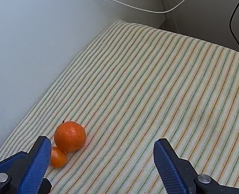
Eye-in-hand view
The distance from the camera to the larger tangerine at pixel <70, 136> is 19.2 centimeters.
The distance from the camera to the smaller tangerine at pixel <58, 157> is 19.5 centimeters.
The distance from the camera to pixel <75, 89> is 26.2 centimeters.
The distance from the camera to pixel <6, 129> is 26.2 centimeters.
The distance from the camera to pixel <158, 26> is 44.7 centimeters.
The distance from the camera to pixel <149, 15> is 40.5 centimeters.
